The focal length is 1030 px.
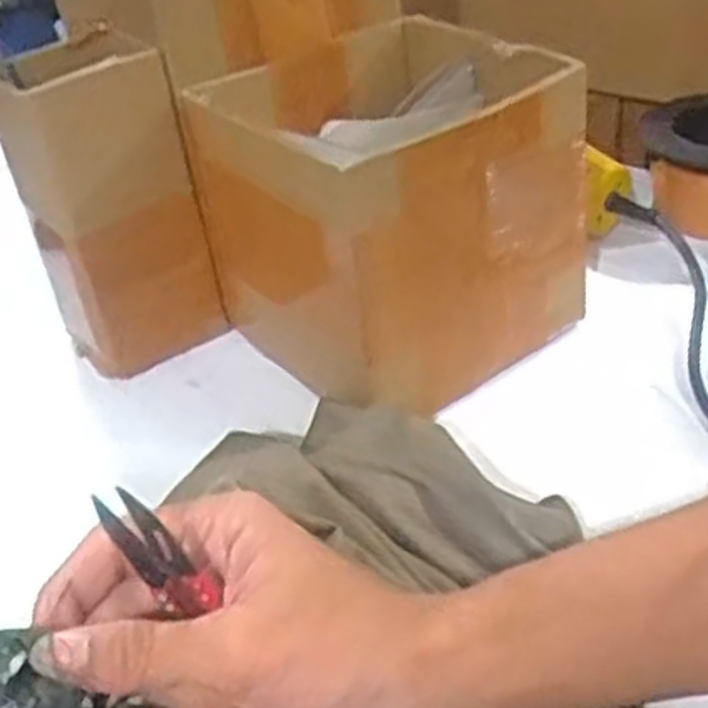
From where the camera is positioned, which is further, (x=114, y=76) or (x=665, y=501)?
(x=114, y=76)

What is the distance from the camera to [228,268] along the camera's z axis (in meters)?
0.587

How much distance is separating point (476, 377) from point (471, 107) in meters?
0.153

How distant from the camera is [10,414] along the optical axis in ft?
1.949

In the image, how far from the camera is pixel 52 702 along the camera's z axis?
0.326m

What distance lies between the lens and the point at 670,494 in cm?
47.5

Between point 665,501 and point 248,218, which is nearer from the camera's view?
point 665,501

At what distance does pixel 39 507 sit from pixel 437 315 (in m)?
0.233

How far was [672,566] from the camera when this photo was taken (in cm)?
35.6

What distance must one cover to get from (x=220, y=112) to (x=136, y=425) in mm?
179

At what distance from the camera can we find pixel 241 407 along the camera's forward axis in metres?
0.571

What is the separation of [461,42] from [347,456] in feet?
0.806

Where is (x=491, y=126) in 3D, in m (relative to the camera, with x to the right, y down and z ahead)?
(0.065, -0.107, 0.483)

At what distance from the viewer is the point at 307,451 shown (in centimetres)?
50.4

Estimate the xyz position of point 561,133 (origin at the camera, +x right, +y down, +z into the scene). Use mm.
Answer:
(104, -110, 511)

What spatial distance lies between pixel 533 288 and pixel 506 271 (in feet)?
0.076

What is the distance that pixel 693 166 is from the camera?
2.019ft

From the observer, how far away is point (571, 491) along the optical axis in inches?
19.21

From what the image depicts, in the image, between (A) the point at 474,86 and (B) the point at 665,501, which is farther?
(A) the point at 474,86

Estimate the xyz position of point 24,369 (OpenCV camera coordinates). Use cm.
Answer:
(-19.4, 0.9, 61.7)

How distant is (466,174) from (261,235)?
0.372ft
